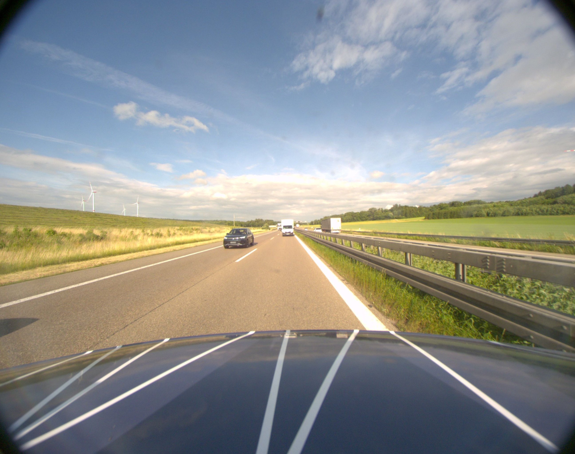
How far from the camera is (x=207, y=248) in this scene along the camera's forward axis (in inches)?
721

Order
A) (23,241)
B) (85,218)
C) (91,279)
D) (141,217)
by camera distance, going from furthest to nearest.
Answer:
(141,217), (85,218), (23,241), (91,279)

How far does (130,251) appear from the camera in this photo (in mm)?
16026

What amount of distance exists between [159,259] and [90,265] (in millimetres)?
3054

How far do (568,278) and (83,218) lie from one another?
232 ft

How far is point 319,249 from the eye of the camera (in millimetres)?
12505

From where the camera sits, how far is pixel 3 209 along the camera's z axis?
39426 mm

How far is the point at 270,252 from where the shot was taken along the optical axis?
531 inches

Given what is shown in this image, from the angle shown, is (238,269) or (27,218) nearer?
(238,269)

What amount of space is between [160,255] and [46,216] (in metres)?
47.6

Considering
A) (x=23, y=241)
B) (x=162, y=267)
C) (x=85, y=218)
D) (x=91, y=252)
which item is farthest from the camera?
(x=85, y=218)

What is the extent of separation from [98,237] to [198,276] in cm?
2686

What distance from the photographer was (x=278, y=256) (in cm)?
1166

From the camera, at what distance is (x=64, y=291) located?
19.8 ft

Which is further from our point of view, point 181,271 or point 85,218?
point 85,218

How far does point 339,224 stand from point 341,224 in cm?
63

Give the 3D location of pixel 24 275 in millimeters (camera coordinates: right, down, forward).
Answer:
(-11636, 2052, 8881)

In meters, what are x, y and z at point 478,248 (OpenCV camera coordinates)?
(14.05, 1.43, 14.95)

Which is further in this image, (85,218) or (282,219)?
(85,218)

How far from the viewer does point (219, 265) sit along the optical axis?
9.47m

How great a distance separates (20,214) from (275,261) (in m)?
56.7

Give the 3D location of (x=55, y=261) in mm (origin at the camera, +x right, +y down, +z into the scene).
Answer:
(-12674, 1761, 10991)

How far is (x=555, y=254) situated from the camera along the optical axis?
1184 centimetres
